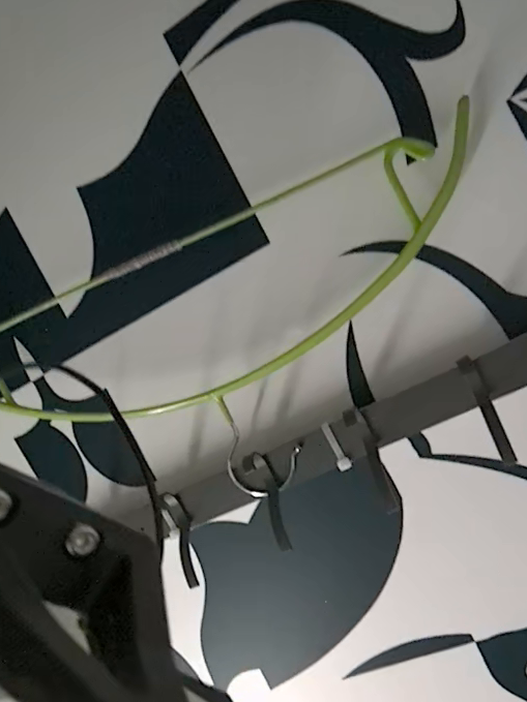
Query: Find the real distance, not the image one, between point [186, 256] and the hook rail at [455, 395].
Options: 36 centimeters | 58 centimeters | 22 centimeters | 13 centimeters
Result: 22 centimeters
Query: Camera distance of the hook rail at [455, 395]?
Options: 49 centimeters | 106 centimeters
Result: 49 centimeters
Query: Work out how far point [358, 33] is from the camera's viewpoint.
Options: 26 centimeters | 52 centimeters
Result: 52 centimeters
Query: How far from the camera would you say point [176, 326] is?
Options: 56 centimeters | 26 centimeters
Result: 56 centimeters
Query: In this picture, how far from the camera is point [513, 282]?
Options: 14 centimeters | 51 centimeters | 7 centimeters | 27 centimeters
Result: 51 centimeters
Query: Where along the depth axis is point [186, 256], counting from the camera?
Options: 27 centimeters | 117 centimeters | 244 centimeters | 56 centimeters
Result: 56 centimeters
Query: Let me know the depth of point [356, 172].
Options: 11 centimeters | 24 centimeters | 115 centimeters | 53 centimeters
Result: 53 centimeters
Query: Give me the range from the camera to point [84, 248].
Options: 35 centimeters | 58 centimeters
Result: 58 centimeters
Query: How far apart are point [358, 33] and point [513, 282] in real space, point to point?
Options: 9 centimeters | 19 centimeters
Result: 19 centimeters
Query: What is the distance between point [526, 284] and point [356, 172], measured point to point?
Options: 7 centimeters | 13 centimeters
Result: 13 centimeters
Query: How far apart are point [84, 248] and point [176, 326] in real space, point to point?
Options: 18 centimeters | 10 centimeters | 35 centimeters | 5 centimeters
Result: 10 centimeters
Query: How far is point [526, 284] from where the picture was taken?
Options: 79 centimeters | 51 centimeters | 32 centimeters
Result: 51 centimeters
